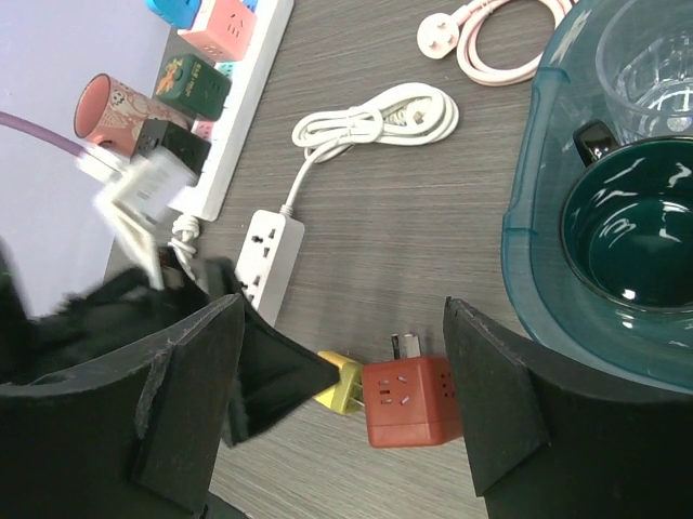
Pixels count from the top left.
> The green cup seen at (639, 233) or the white power strip, farther from camera?
The white power strip
> Teleop here, how wide is the dark green adapter so I can set the jaws? Use cm. Roughly is fine.
8cm
> Determine whether the red cup seen at (114, 108) or the teal tray is closer to the camera.
The teal tray
> What's the z-distance of the dark green adapter from the camera? Use cm. Roughly is fine.
48cm
